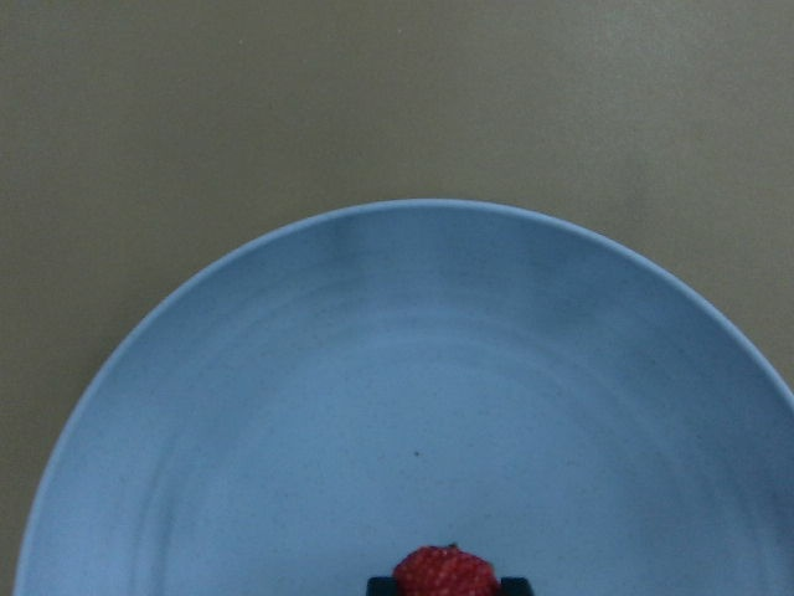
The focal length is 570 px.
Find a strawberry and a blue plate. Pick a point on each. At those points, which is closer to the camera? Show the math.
Strawberry: pixel (434, 570), depth ≈ 14.0 cm
Blue plate: pixel (392, 378), depth ≈ 18.4 cm
Depths: 14.0 < 18.4
Answer: strawberry
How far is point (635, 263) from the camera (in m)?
0.159
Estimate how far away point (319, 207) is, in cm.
20.2
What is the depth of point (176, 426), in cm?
17.5
